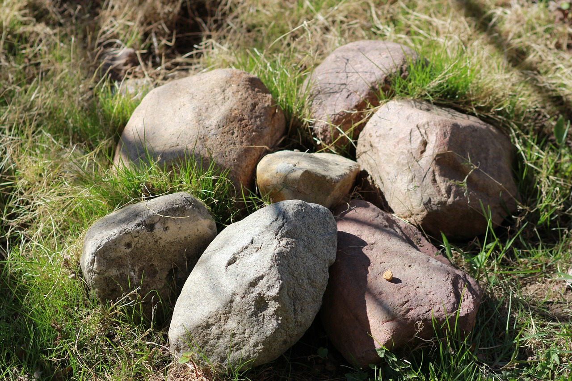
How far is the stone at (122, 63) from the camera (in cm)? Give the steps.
Opposite edges: (101, 63), (138, 63)
Physical span ≈ 31.8 cm
Apparent span = 138 − 101 = 37 px
Focal length ≈ 490 px
Depth = focal length × physical span ÷ apparent span = 490 × 31.8 ÷ 37 = 421.1 cm
